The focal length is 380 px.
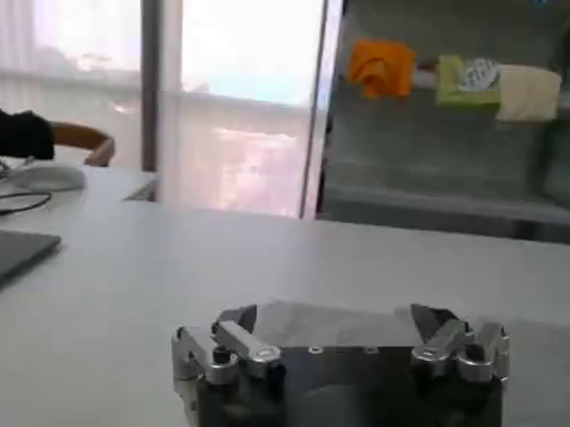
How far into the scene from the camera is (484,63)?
1.070m

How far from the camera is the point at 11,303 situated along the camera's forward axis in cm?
32.2

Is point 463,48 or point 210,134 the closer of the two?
point 463,48

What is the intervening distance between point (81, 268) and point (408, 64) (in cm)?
98.5

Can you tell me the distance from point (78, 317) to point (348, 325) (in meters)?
0.220

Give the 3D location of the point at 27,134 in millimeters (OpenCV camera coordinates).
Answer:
(-950, -294, 1487)

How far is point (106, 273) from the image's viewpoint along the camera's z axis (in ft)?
1.267

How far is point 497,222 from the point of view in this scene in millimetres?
1527

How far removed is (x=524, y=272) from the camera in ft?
1.624

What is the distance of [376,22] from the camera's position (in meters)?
1.396

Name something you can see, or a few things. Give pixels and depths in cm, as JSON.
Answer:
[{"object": "grey cloth", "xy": [336, 325], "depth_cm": 32.4}]

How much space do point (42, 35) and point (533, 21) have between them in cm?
194.6

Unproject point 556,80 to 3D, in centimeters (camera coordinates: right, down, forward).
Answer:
(80.6, -39.5, 107.4)

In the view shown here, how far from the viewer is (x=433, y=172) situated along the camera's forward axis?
152.1 cm

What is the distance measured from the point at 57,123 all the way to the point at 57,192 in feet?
3.882

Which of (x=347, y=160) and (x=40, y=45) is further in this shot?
(x=40, y=45)

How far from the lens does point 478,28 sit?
139.1 cm
